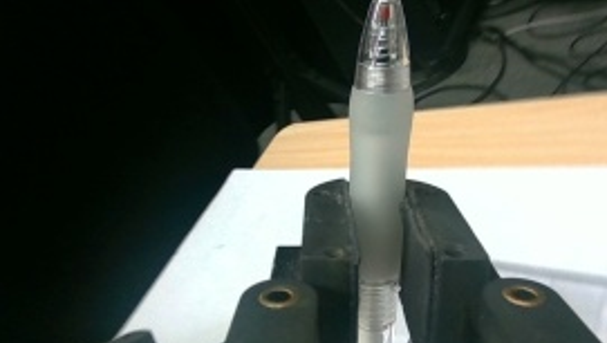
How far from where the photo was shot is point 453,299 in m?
0.07

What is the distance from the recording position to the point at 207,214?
1.776 ft

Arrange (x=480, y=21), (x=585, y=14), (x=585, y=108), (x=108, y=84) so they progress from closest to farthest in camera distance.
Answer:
(x=585, y=108)
(x=108, y=84)
(x=585, y=14)
(x=480, y=21)

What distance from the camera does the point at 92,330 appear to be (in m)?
1.10

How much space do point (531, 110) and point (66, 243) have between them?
0.99m

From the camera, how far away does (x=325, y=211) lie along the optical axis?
92mm

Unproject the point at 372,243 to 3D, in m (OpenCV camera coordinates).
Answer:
(0.015, 0.015, 0.103)

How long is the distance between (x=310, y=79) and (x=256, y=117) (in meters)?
0.20

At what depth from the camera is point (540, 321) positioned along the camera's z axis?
6.2 cm

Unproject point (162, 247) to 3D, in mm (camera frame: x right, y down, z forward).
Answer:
(-347, 189, 1216)

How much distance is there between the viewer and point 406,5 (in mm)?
1457

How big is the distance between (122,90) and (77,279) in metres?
0.44

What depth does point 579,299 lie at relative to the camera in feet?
0.85

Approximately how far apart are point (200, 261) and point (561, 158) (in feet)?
1.11

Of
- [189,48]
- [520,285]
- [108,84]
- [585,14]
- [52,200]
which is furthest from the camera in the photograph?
[585,14]

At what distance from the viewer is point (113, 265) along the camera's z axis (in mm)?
1134

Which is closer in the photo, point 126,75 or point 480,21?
point 126,75

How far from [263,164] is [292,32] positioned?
950mm

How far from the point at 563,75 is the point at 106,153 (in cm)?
118.6

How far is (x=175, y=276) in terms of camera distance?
489 mm

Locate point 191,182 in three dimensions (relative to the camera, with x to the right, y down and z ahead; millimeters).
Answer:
(-291, 30, 1292)

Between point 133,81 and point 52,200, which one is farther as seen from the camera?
point 133,81
